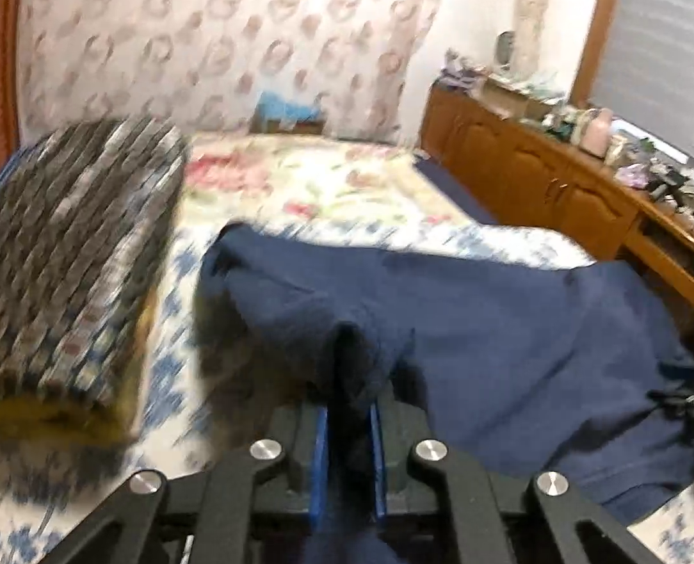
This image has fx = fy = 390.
Prompt: Pixel (488,408) and pixel (301,2): which is further from the camera?
Response: That's pixel (301,2).

Prompt: Which is the closer of the two, pixel (560,74) or pixel (405,460)?
Response: pixel (405,460)

Prompt: distance camera pixel (378,150)
Response: Its depth is about 1.52 metres.

Prompt: camera-to-pixel (566,139) minus camera-to-pixel (444,280)?
Response: I'd say 1.27 metres.

